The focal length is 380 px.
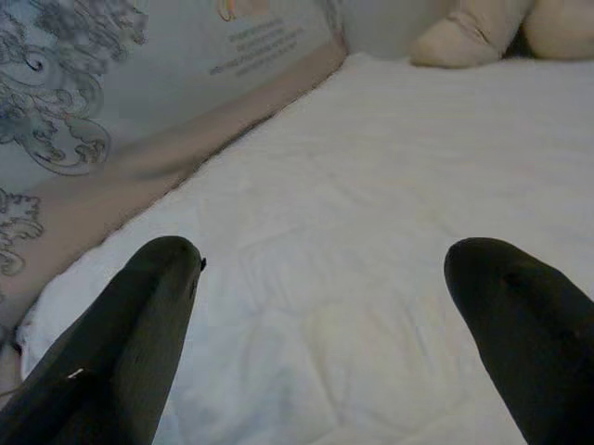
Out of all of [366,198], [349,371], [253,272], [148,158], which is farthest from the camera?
[148,158]

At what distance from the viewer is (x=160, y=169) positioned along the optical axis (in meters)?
0.573

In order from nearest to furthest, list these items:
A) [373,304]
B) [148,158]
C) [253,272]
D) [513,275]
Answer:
1. [513,275]
2. [373,304]
3. [253,272]
4. [148,158]

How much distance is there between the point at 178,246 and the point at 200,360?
233 mm

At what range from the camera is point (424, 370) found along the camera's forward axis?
0.838 feet

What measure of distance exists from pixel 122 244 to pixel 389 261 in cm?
30.4

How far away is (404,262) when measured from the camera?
14.00 inches

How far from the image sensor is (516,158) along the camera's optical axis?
1.689ft

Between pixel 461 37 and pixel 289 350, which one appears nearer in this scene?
pixel 289 350

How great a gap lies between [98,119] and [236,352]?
38.2cm

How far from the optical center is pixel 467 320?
0.097m

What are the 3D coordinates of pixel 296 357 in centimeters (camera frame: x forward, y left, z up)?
(27.7, 0.0, -10.2)

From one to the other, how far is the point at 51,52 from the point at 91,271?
10.46 inches

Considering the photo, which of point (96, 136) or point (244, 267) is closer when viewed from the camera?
point (244, 267)

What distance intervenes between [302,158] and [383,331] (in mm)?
364

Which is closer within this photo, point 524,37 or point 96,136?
point 96,136

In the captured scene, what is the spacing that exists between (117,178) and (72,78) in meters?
0.134

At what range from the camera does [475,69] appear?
0.932 metres

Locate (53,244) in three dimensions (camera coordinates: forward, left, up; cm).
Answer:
(41.5, 26.9, -2.7)

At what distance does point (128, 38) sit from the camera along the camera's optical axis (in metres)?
0.526

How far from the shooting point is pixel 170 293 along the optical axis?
8.1 cm

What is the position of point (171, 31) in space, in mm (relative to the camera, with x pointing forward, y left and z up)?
(588, 196, 294)

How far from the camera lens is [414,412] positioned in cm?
23.6
